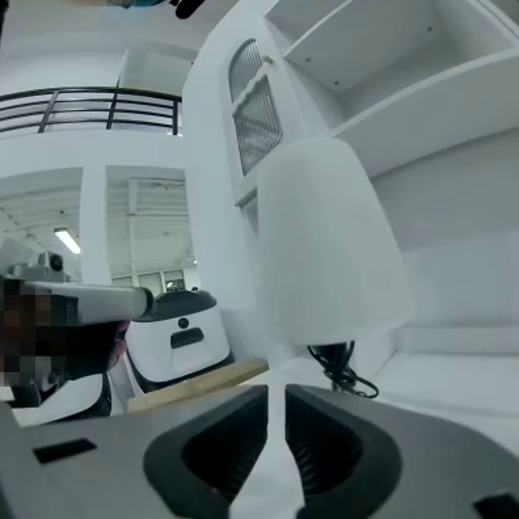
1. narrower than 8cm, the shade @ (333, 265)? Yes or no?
no
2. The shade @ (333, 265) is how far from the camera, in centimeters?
13.6cm
